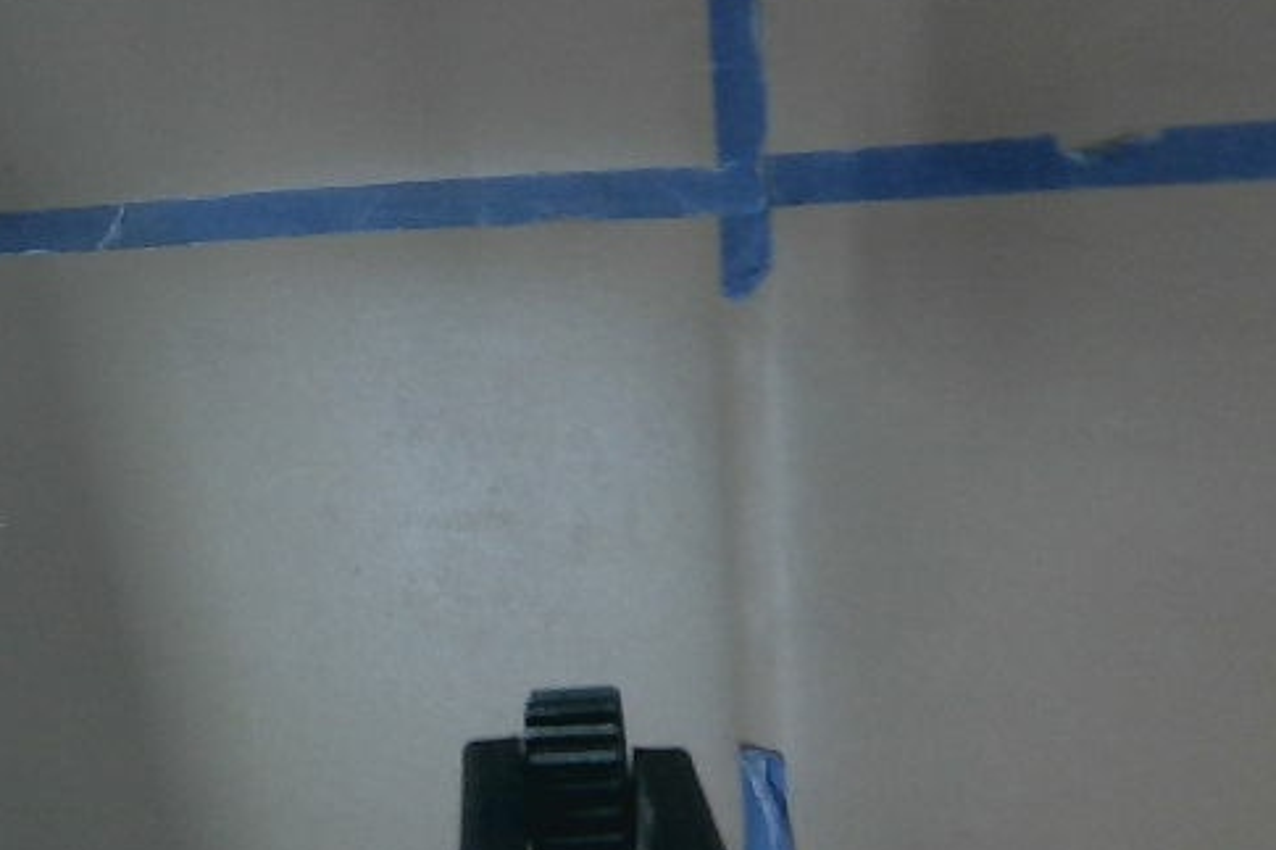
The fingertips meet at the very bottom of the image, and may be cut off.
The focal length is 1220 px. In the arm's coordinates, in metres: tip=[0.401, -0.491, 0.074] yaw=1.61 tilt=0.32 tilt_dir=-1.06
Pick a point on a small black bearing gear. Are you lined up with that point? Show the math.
Small black bearing gear: pixel (572, 764)
Where the gripper would land: (667, 575)
Offset right in the image: about 0.003 m
Offset up in the image: about 0.016 m (measured in the arm's xy plane; from this camera angle, the point appears below the landing spot)
Image right, in the arm's axes = (cos(yaw), sin(yaw)) = (cos(1.61), sin(1.61)) = (-0.039, 0.999)
Image up, in the arm's axes = (-sin(yaw), cos(yaw)) = (-0.999, -0.039)
Move = offset right * image right + offset up * image up = 0.003 * (-0.039, 0.999) + 0.016 * (-0.999, -0.039) = (-0.016, 0.002) m
Goal = tip + move = (0.401, -0.491) + (-0.016, 0.002) = (0.385, -0.489) m
Distance to move = sqrt((-0.016)^2 + 0.002^2) = 0.016 m
Lined up (within 0.02 m)? 0.016 < 0.02, so yes
